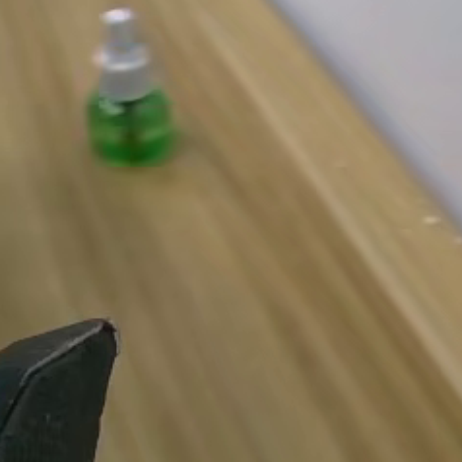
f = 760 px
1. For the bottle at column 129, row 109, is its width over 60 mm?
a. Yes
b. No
b.
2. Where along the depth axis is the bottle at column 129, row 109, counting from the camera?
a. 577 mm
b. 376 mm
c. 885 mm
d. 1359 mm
b.
